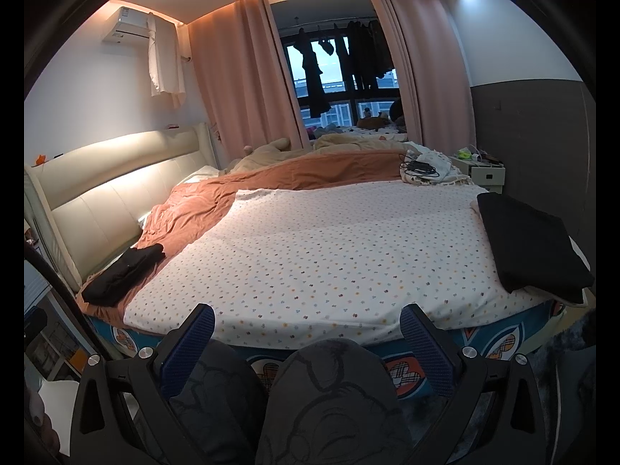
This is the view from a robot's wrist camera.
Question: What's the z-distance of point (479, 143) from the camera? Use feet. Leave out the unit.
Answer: 4.4

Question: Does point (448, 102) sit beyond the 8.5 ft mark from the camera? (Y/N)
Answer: N.

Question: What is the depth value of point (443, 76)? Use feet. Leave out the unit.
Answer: 3.7

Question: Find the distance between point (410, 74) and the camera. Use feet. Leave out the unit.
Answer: 3.8

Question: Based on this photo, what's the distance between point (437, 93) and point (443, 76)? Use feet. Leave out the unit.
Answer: 0.6

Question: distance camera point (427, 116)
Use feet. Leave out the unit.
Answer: 4.3

